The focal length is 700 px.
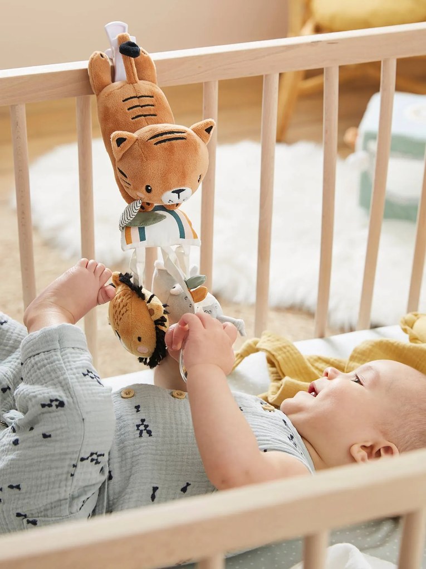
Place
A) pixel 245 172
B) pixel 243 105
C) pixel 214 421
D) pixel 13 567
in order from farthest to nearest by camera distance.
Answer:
pixel 243 105, pixel 245 172, pixel 214 421, pixel 13 567

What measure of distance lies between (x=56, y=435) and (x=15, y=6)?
230 centimetres

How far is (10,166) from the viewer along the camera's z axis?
2434 mm

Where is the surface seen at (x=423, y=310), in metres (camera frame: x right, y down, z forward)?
(0.53, 0.07, 1.75)

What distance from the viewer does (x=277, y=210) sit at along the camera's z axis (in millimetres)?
2156

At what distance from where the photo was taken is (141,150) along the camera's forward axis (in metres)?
0.74

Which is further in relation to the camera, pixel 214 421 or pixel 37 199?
pixel 37 199

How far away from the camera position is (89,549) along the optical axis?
14.4 inches

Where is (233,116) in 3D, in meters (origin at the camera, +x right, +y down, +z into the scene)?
(0.08, -0.67, 2.80)

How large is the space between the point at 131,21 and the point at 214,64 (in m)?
2.01

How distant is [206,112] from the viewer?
1.01m

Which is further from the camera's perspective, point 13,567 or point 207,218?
point 207,218

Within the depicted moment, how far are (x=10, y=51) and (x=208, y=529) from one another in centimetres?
261

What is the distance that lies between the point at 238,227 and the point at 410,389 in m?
1.25

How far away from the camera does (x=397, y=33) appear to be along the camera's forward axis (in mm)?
1031

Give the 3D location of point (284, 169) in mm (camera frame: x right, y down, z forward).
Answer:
(243, -390, 2381)

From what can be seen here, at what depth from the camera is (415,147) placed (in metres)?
1.99

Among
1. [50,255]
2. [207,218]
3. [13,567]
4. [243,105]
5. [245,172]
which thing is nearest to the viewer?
[13,567]

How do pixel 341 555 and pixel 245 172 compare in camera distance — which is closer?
pixel 341 555

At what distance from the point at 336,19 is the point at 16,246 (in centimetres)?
129

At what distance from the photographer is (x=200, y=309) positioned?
825mm

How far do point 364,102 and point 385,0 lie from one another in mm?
641

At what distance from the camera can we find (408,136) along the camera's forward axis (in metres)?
1.98
